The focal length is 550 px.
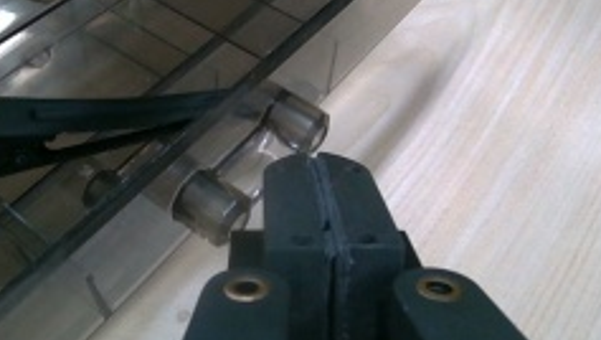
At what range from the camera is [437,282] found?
0.073 m

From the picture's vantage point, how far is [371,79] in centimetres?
19.4

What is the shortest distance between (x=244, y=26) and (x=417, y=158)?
8.2 centimetres

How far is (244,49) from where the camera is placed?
0.200 meters

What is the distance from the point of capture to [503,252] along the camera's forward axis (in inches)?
6.34

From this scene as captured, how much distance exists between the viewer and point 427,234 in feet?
0.531

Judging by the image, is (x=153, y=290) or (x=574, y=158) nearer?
(x=153, y=290)

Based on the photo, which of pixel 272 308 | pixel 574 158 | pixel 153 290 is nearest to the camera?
pixel 272 308

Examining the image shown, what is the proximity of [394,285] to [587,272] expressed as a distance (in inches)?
4.44

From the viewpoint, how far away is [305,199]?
0.090m

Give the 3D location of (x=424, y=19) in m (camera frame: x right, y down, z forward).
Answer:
(0.048, -0.058, 0.216)

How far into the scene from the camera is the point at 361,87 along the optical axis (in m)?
0.192

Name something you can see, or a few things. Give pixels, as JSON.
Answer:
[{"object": "clear bar handle", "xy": [249, 166]}]

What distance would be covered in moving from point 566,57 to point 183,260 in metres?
0.160

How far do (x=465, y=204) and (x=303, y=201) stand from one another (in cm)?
9.3

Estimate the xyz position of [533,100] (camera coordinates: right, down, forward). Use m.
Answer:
(0.081, -0.024, 0.197)

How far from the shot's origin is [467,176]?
0.575 feet
